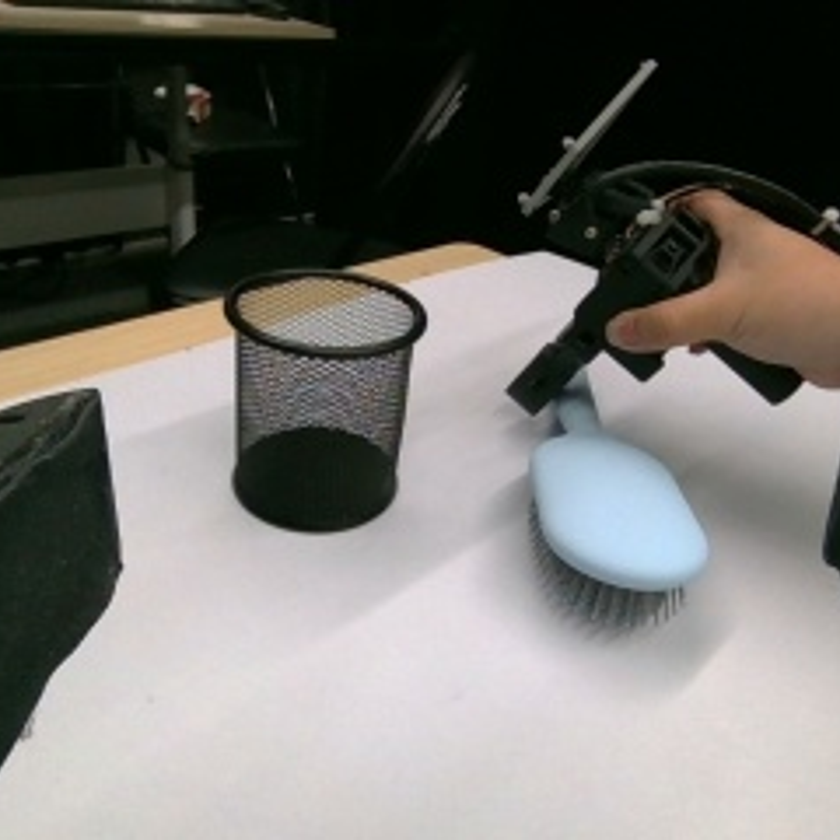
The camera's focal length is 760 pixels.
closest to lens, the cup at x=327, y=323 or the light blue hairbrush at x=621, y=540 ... the light blue hairbrush
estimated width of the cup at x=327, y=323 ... 2.9 inches
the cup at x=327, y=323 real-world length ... 5.0 inches
